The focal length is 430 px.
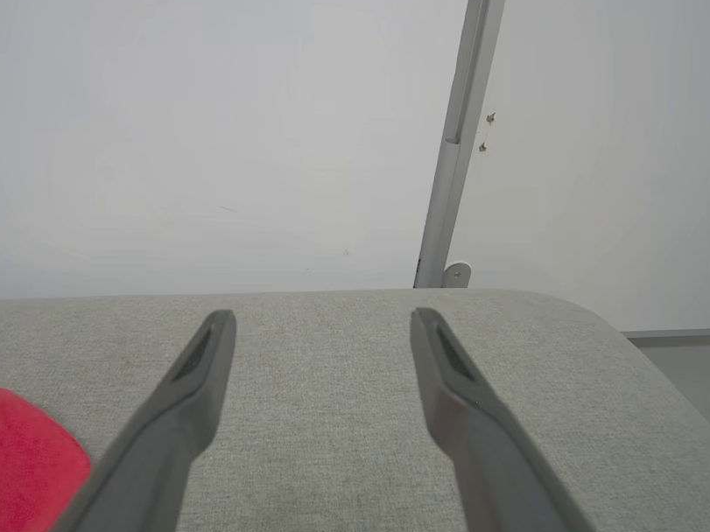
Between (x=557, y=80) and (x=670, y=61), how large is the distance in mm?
146

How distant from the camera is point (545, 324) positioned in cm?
40.7

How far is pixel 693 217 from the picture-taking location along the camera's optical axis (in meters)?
0.69

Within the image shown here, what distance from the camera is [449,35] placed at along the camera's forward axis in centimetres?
44.9

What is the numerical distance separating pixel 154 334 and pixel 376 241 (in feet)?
1.03

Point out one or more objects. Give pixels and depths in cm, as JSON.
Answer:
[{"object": "grey metal post", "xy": [464, 108], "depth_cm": 52.2}]

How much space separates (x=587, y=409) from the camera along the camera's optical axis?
320mm

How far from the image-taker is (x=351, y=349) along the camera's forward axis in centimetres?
34.3

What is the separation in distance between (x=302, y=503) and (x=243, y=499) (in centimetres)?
3.2

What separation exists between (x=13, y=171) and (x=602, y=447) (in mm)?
585

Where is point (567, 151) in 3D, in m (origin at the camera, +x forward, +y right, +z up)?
(0.588, 0.280, 0.152)

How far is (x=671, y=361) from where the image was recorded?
0.84 meters

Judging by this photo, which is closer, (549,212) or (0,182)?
(0,182)

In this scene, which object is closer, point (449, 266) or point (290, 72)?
point (290, 72)

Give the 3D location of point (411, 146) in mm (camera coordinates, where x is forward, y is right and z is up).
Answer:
(510, 66, 141)

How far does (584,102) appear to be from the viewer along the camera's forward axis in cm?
55.3

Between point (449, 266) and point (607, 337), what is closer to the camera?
point (607, 337)

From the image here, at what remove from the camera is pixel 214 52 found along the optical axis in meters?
0.41
